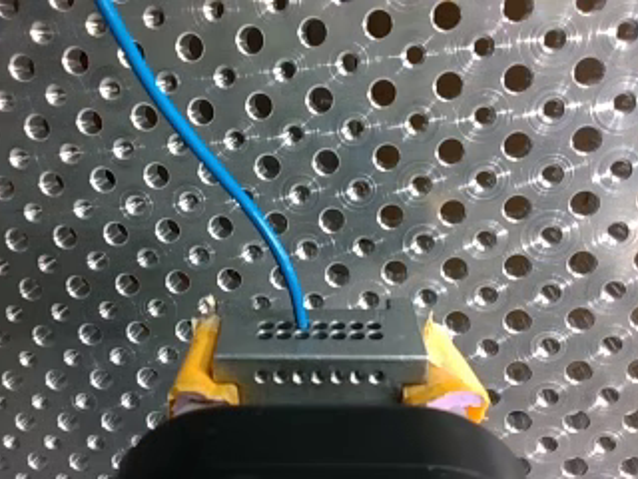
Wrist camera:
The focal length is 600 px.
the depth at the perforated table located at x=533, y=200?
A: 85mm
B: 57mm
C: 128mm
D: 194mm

D

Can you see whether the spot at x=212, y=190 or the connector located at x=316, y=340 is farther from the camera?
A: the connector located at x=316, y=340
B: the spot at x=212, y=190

B

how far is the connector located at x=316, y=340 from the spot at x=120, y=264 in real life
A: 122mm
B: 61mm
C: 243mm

A

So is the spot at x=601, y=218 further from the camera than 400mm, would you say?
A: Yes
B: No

B

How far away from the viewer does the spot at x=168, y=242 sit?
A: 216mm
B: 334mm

A

